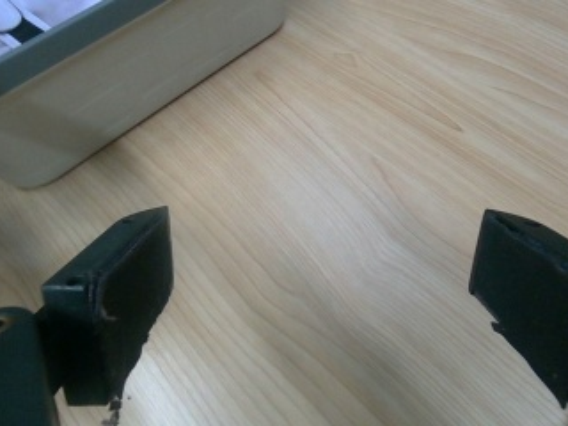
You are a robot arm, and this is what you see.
Measured point to point, the surface at <522, 258> and the surface at <302, 66> are 24.7 centimetres apart.
When the surface at <82, 387> and the surface at <141, 38> are compared by camera distance, the farther is the surface at <141, 38>.
Out of the surface at <522, 258> and the surface at <302, 66>, the one further from the camera is the surface at <302, 66>.
The surface at <100, 293> appears at a camera distance of 6.4 centimetres.
From where the picture was taken, the surface at <418, 141> is about 24.8 centimetres away.
The scene depth at the surface at <134, 100> is 25.6 centimetres.
